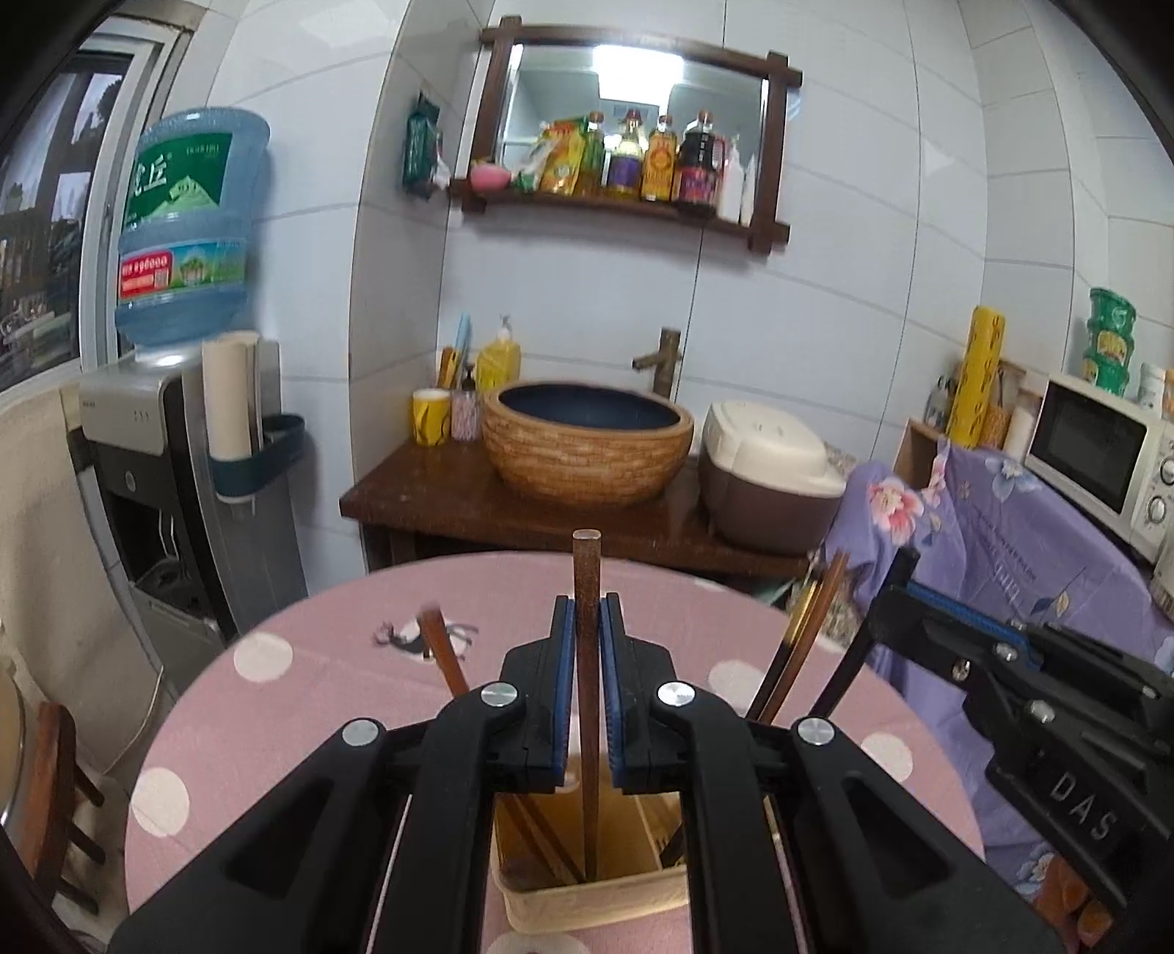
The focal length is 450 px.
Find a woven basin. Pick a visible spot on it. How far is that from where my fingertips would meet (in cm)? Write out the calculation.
Where the fingertips would meet: pixel (586, 610), depth ≈ 13.1 cm
Woven basin: pixel (588, 447), depth ≈ 64.8 cm
Ahead = object depth − fingertip depth = 64.8 − 13.1 = 51.7 cm
Right of the fingertips ≈ 0.1 cm
Down from the fingertips ≈ -10.1 cm
Straight-line distance = √(ahead² + right² + down²) = √(51.7² + 0.1² + (-10.1)²) = 52.7 cm
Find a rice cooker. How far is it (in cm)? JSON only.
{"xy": [771, 469], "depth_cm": 59.1}
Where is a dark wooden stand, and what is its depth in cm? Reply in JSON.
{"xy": [441, 491], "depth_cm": 73.1}
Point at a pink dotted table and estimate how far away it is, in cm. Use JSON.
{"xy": [331, 683], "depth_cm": 34.6}
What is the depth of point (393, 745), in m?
0.07
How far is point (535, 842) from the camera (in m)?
0.17
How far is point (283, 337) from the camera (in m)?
0.62
